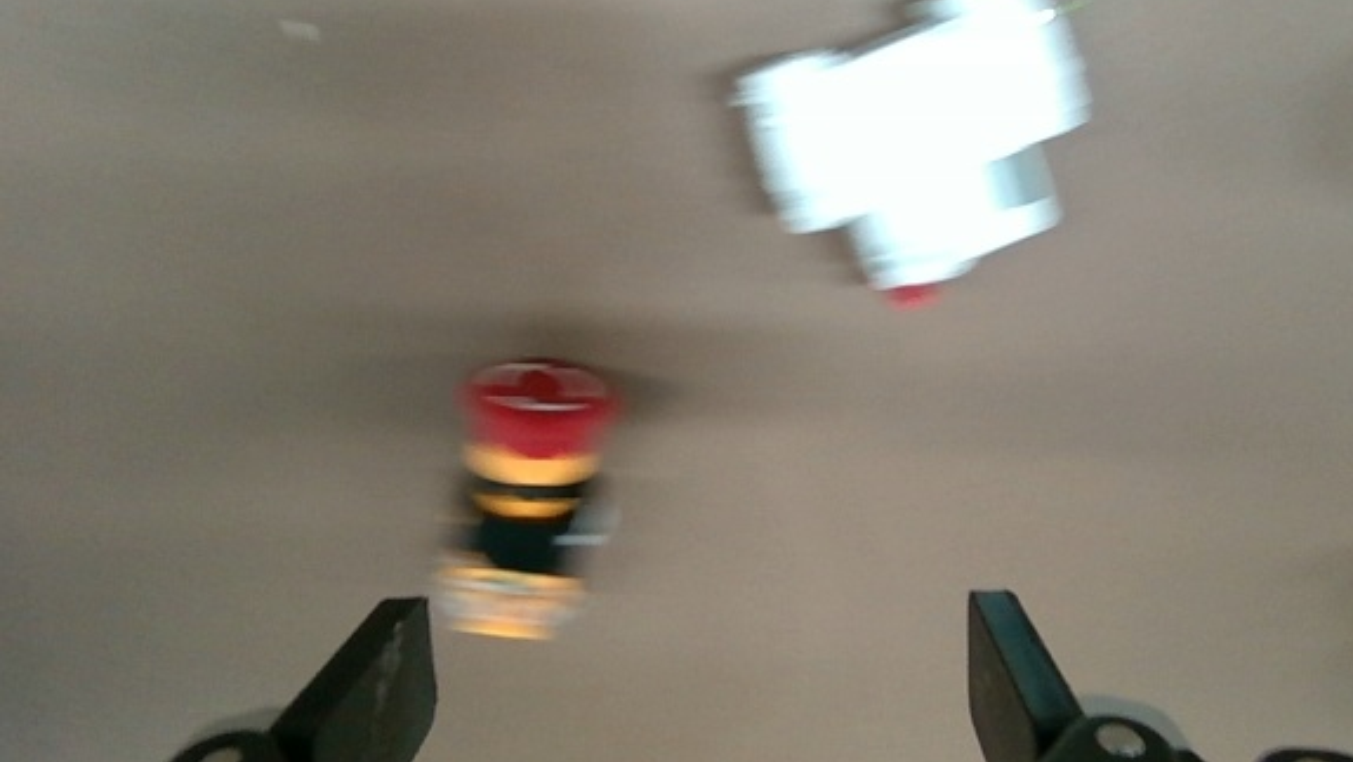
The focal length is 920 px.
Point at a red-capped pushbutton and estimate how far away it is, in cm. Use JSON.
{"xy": [543, 409], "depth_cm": 24.9}
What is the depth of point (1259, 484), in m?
0.310
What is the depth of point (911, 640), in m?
0.314
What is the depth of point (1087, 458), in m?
0.301
